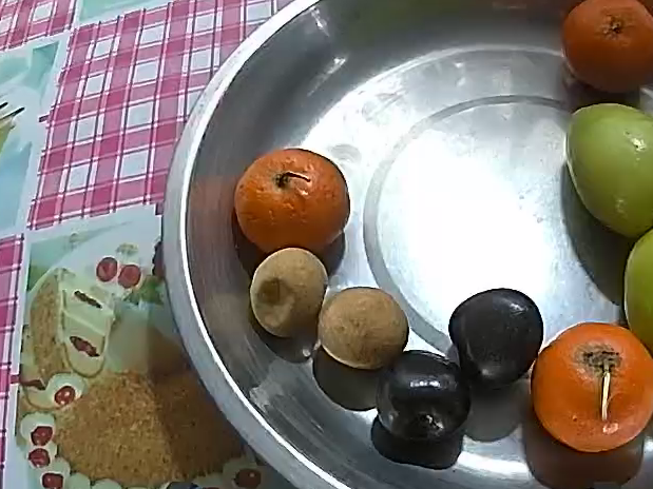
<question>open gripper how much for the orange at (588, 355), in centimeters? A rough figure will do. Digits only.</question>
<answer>4</answer>
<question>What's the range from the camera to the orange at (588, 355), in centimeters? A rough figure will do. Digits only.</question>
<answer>17</answer>
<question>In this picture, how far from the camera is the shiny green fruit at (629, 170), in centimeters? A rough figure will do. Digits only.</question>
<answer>19</answer>
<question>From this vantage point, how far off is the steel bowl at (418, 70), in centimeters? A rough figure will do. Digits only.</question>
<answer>25</answer>
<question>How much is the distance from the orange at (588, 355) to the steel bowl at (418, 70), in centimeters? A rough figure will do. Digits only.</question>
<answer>14</answer>
